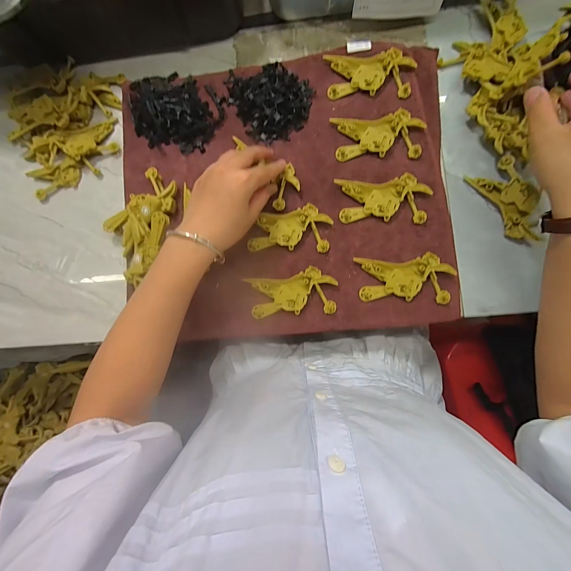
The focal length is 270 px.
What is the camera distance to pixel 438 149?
328 millimetres

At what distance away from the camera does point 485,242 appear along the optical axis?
0.318m

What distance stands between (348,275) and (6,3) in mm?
415

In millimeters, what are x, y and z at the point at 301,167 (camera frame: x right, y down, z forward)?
(20, -145, 337)

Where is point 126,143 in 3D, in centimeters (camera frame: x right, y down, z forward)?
(-20.7, -18.4, 35.7)

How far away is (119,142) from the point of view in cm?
36.1

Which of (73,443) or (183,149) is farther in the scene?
(183,149)

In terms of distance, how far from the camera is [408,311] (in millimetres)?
315

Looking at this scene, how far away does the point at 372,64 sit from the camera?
0.328 meters

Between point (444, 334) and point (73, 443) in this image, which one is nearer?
point (73, 443)

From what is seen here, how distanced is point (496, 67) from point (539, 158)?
0.154 m

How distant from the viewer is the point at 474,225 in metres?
0.321

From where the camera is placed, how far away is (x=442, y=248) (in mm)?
316

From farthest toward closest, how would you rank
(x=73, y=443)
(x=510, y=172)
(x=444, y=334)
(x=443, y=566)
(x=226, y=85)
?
(x=444, y=334) > (x=226, y=85) > (x=510, y=172) > (x=73, y=443) > (x=443, y=566)

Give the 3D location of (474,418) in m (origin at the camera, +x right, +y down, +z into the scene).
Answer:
(0.383, 0.270, 0.556)

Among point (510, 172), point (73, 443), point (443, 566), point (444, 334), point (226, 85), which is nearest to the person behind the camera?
point (443, 566)

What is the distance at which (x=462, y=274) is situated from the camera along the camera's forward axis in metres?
0.321

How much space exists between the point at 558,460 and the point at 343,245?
0.250m

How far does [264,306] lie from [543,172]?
0.944 feet

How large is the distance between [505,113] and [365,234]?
20.6 cm

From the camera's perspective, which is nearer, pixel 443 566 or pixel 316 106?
pixel 443 566

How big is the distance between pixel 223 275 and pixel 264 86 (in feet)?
0.748

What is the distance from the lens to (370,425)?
214 millimetres
